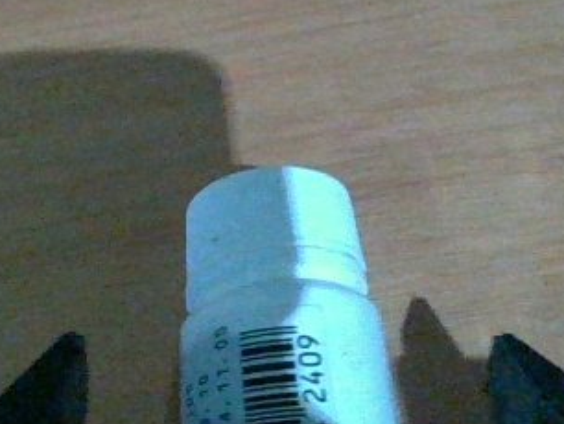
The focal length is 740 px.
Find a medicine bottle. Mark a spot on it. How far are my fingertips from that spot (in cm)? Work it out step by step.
Where the fingertips would meet: at (281, 361), depth ~ 10.0 cm
Medicine bottle: at (297, 391), depth ~ 9.3 cm
Ahead = object depth - fingertip depth = 9.3 - 10.0 = -0.7 cm
Right of the fingertips ~ 0.1 cm
Down from the fingertips ~ 0.2 cm
Straight-line distance = sqrt(ahead**2 + right**2 + down**2) = sqrt((-0.7)**2 + 0.1**2 + 0.2**2) = 0.7 cm
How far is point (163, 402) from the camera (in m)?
0.081
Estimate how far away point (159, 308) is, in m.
0.131
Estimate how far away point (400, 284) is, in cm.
12.9
